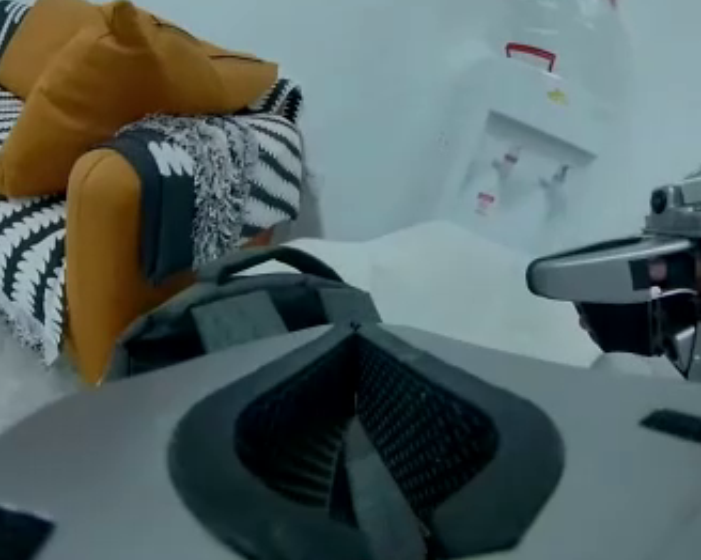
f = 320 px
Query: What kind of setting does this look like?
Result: An indoor living or lounge area
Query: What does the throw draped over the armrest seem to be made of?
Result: Woven fabric
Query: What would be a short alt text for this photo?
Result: Gripper-camera view of a bag, sofa and water dispenser
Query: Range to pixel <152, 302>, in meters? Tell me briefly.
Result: 0.389 m or so.
